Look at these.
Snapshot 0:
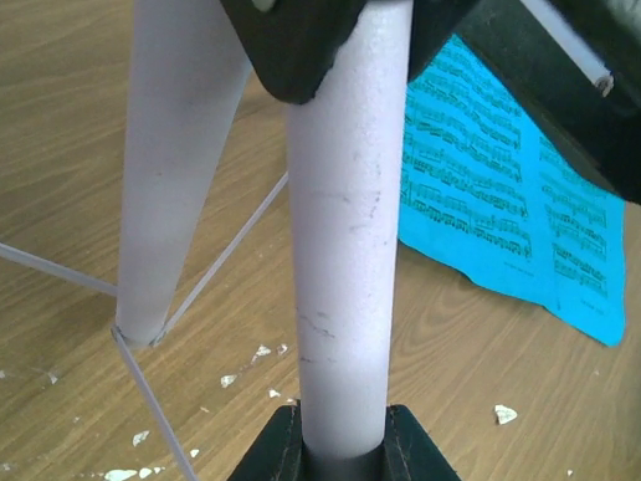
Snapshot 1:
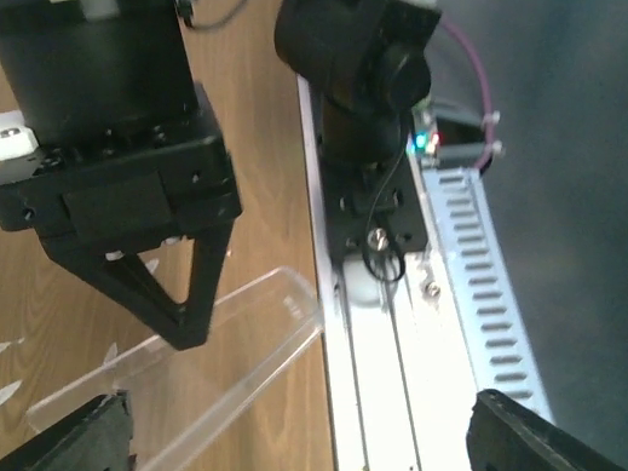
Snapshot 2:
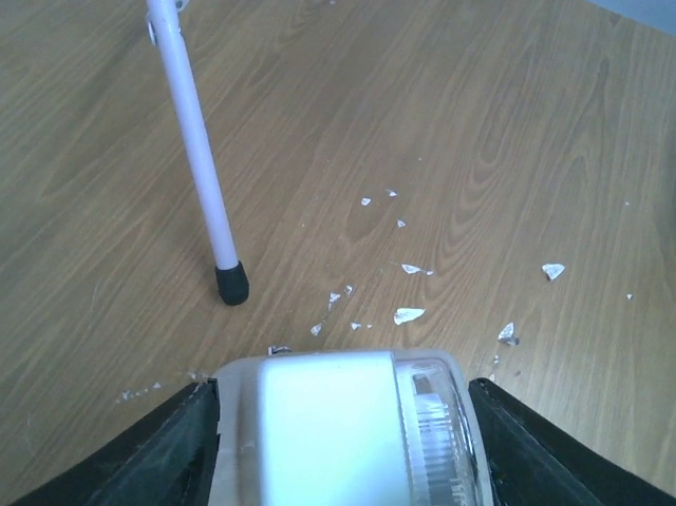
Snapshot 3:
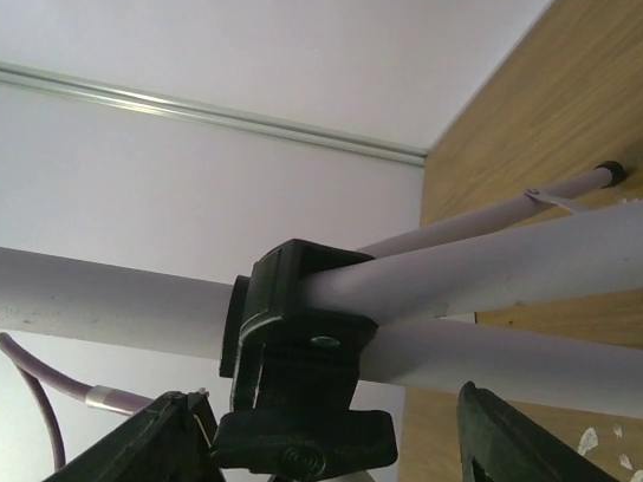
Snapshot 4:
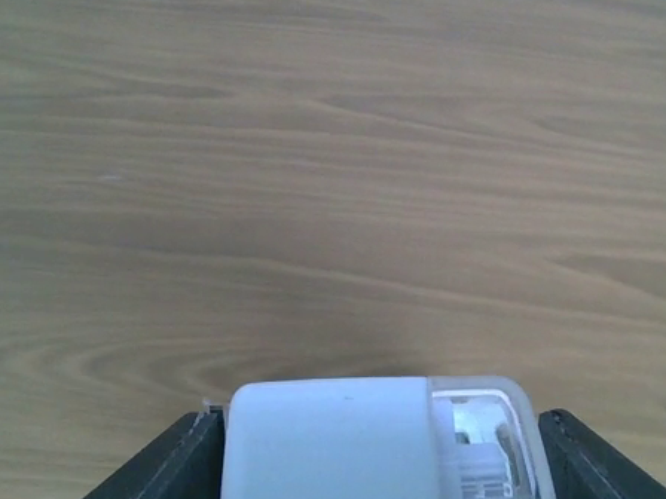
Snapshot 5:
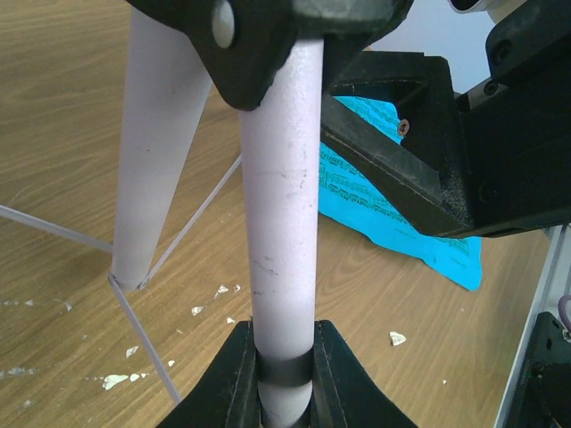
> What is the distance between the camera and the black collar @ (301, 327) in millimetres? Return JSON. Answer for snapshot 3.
{"answer_mm": 87}
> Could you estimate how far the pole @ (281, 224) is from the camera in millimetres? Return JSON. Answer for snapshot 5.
{"answer_mm": 58}
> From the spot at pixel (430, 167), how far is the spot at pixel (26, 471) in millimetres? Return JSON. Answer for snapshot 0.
{"answer_mm": 309}
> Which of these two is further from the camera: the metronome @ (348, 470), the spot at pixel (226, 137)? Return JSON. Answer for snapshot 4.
{"answer": "spot at pixel (226, 137)"}
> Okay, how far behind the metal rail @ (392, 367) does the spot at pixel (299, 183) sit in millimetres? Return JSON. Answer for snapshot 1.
{"answer_mm": 78}
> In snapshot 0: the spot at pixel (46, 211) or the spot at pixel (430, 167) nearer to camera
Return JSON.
{"answer": "spot at pixel (46, 211)"}
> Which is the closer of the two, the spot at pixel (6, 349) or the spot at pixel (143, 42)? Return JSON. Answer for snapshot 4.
{"answer": "spot at pixel (6, 349)"}
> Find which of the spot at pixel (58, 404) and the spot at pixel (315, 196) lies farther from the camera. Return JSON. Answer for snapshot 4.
{"answer": "spot at pixel (315, 196)"}
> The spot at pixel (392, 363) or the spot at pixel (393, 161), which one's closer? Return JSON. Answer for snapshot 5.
{"answer": "spot at pixel (393, 161)"}
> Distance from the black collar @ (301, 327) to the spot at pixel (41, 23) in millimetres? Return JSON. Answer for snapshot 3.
{"answer_mm": 791}
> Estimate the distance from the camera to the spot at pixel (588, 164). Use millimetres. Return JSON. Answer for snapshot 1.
{"answer_mm": 375}
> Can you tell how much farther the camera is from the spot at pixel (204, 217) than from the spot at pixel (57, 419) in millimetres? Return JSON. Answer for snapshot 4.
{"answer_mm": 44}
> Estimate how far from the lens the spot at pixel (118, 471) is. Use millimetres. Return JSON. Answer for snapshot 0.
{"answer_mm": 221}
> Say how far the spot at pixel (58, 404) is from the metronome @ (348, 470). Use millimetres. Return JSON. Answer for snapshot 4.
{"answer_mm": 223}
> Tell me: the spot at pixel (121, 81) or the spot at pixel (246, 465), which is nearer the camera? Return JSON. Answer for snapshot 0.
{"answer": "spot at pixel (246, 465)"}
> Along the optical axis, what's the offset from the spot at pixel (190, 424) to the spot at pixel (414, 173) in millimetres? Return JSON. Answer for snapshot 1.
{"answer_mm": 180}
